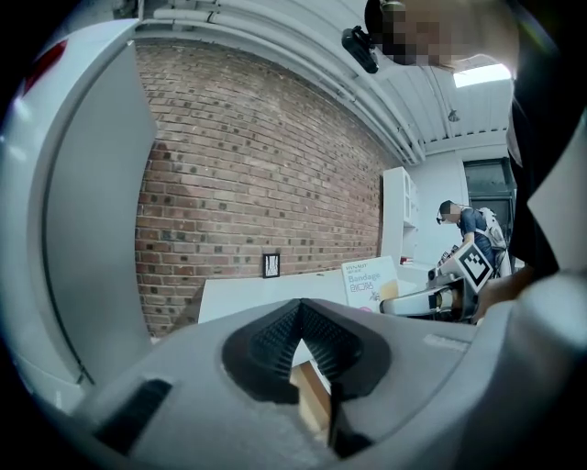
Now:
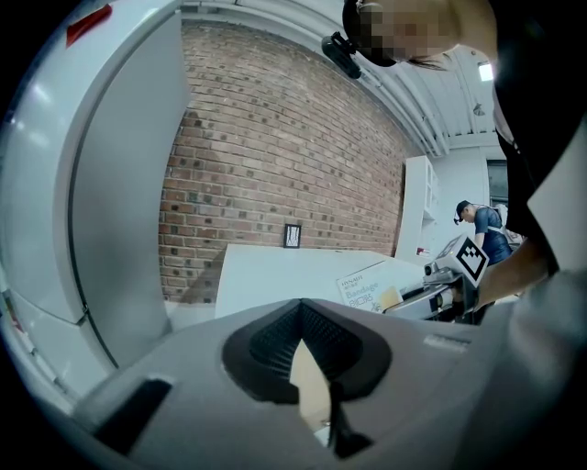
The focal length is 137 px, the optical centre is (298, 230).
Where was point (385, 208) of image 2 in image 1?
[365, 223]
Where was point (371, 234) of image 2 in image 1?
[353, 251]
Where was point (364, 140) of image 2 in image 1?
[340, 158]
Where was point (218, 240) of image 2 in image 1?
[196, 276]
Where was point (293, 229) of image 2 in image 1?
[272, 258]
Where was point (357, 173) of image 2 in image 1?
[334, 193]
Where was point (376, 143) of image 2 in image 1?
[352, 160]
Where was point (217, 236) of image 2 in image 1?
[195, 273]
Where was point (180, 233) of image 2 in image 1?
[157, 272]
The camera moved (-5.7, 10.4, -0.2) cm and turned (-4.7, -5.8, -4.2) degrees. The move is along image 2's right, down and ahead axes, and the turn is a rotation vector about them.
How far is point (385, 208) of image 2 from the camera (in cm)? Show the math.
Match in image 1: (365, 223)
Lens distortion: too large to triangulate
Estimated depth: about 135.1 cm
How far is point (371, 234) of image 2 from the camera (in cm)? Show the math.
Match in image 1: (353, 251)
Lens distortion: small
Corrected for the turn = (353, 251) rotated by (4.7, 5.8, 4.2) degrees = (368, 245)
Parallax in y = 245 - 234 = 11 px
Pixels from centre = 245 - 230 = 15 px
Depth = (focal length * move down - pixels from centre * move ahead) / parallax = (137 * 10.4 - 15 * (-0.2)) / 11 = (1424.8 - (-3)) / 11 = 1427.8 / 11 = 129.8 cm
